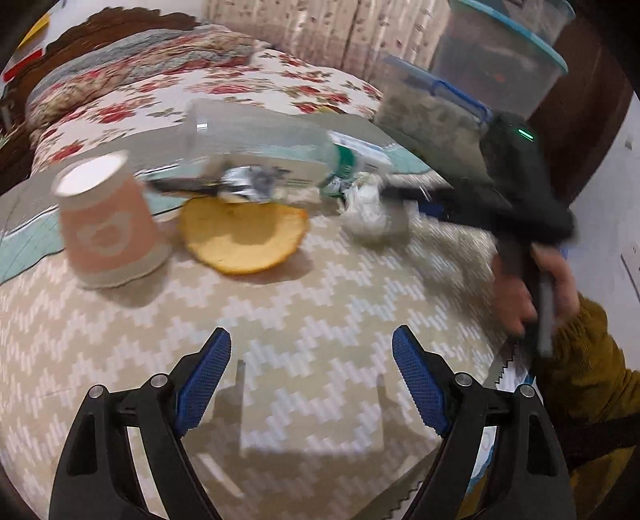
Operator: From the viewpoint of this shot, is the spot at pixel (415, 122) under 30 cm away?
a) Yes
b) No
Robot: b) No
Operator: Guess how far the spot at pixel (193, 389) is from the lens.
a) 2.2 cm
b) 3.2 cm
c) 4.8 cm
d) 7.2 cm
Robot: d) 7.2 cm
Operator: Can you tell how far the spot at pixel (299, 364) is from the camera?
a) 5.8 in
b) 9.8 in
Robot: a) 5.8 in
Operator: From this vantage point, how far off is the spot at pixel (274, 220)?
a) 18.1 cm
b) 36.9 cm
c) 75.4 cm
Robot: a) 18.1 cm
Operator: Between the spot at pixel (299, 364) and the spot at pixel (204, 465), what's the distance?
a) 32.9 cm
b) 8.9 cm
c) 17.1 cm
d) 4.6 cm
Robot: b) 8.9 cm
